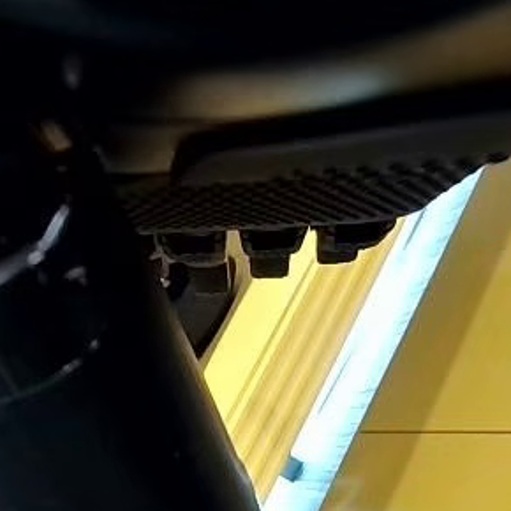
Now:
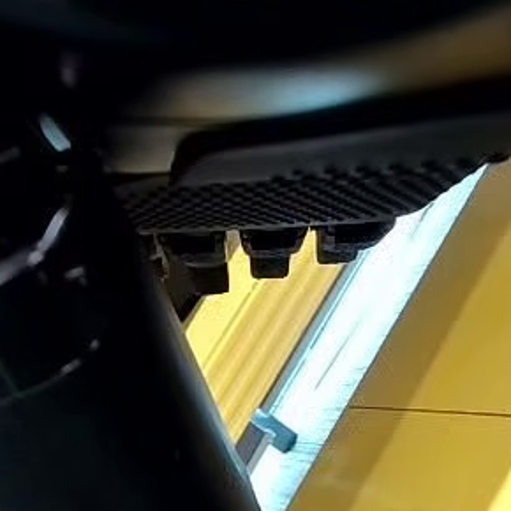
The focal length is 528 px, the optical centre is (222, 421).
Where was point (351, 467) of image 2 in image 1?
[370, 496]
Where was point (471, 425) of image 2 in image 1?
[494, 444]
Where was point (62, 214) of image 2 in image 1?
on the gripper
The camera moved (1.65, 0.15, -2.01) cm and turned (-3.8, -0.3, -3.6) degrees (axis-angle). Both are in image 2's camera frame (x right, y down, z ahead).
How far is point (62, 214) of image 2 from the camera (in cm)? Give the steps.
Same point in image 1: it moves with the camera, so can't triangulate
Depth ≈ 5.7 cm
